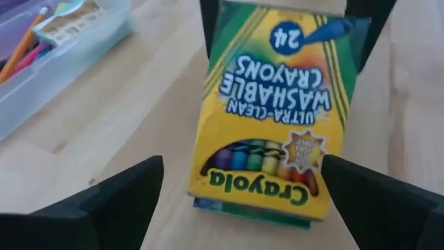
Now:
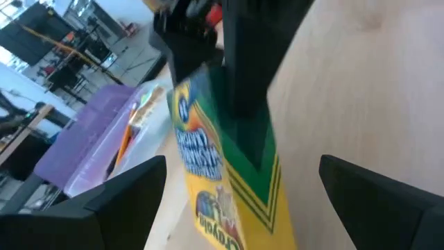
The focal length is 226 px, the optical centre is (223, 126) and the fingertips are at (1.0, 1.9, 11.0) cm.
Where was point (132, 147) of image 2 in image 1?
[45, 59]
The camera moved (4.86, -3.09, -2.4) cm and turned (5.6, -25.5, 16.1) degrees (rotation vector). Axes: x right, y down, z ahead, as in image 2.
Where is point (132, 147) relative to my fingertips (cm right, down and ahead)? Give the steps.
Same point in image 1: (45, 59)
Lens distortion: small
Corrected for the turn = (45, 59) rotated by (-5.6, 25.5, -16.1) degrees = (167, 122)
Shift in x = 167 - 132 = 35 px
Pixels from centre = 167 - 223 = -56 px
Depth = (focal length * move right - pixels from centre * move ahead) / shift = (226 * 4.86 - (-56) * (-2.4)) / 35 = (1098.36 - 134.4) / 35 = 963.96 / 35 = 27.5 cm
Right of the camera: about -11.3 cm
Down from the camera: about 2.5 cm
From the fingertips = (right, down, depth) - fingertips = (-11.3, 2.5, 27.5) - (1.0, 1.9, 11.0) = (-12.3, 0.6, 16.5) cm
Would the fingertips close on that exact spot? no
